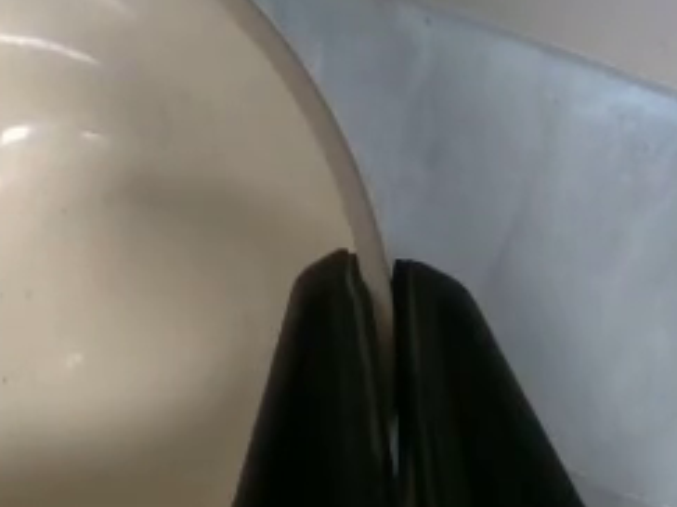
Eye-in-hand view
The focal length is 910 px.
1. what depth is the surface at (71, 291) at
18.1 cm.
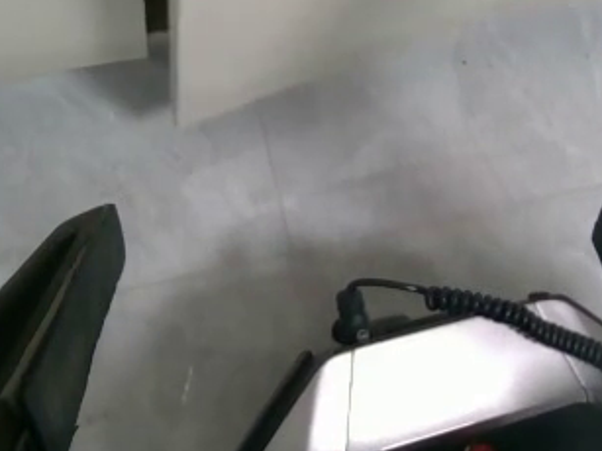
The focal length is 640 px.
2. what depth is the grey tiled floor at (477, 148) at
85.9 cm.
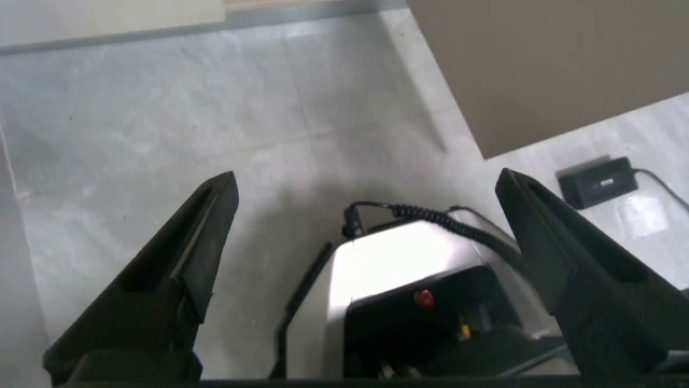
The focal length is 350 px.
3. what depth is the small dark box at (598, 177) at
91.1 cm.
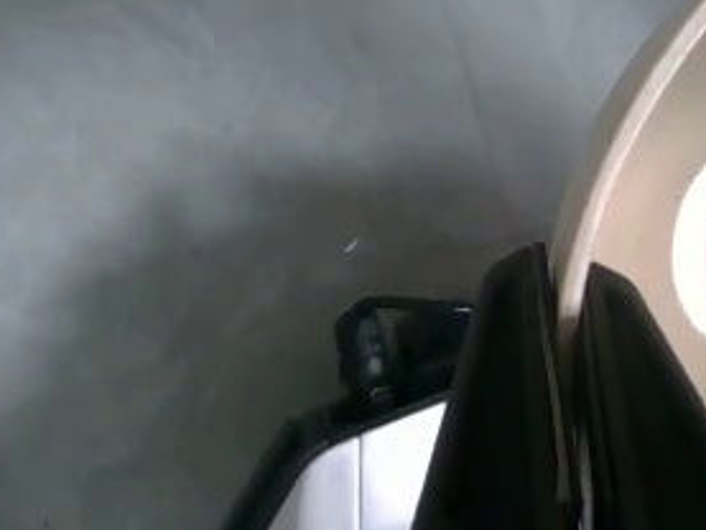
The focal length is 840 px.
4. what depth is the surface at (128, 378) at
63.1 cm.
